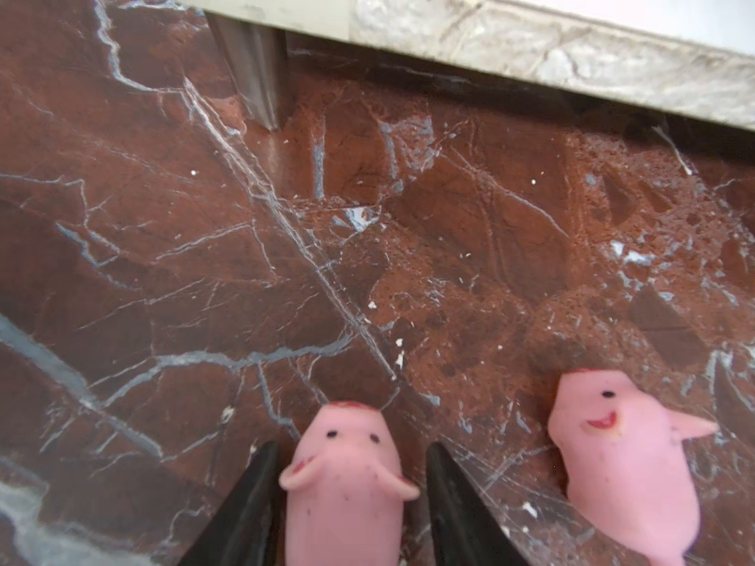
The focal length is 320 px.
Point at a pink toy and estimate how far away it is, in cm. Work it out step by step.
Location: (616, 433)
Endpoints: (593, 524), (660, 403)
Apparent size = √((660 − 593)² + (524 − 403)²) = 138 px
Real size ≈ 3.8 cm
Distance from the camera = focal length × real size / apparent size = 320 × 3.8 / 138 = 8.8 cm
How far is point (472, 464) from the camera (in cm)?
10.5
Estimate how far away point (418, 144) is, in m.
0.14
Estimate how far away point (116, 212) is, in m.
0.12
